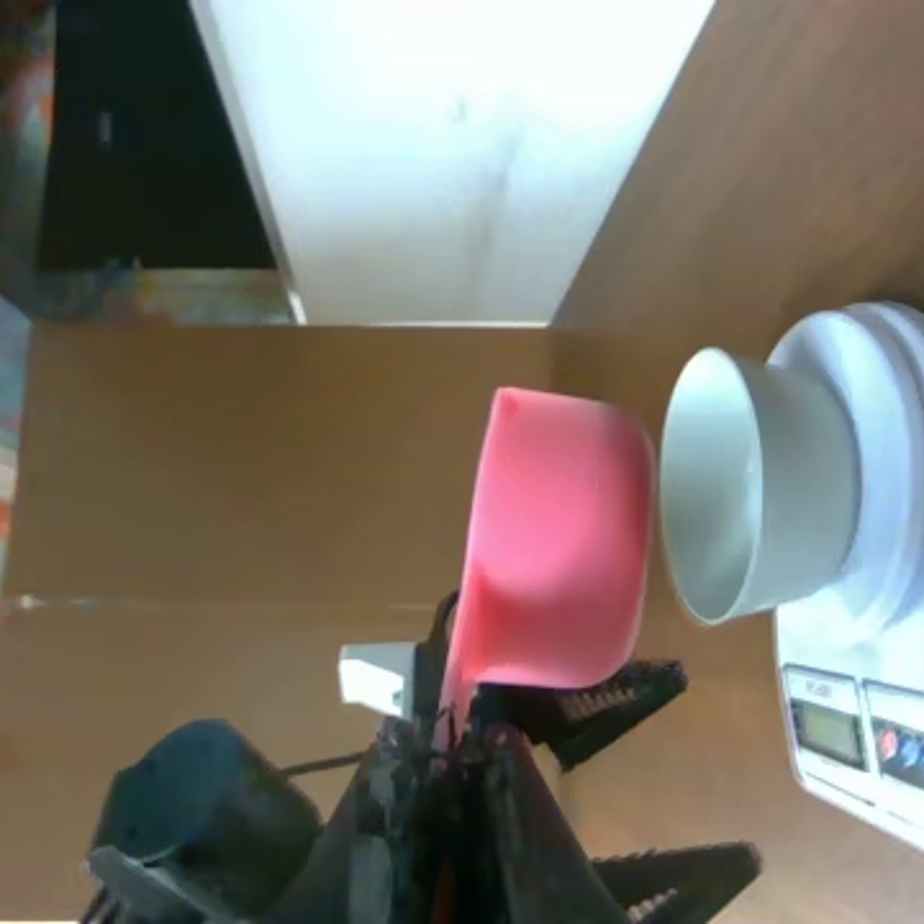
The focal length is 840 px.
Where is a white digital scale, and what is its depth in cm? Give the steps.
Position in the image: (891, 642)
Edges: (856, 305), (920, 848)
Apparent size = √((920 - 856)² + (848 - 305)²) = 547 px
True size ≈ 21.7 cm
Depth = focal length · true size / apparent size = 840 · 21.7 / 547 = 33.3 cm
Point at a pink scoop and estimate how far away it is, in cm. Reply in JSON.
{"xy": [550, 612], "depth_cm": 10.7}
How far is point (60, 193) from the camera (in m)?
1.175
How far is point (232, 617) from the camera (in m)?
1.142
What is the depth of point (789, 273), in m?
0.476
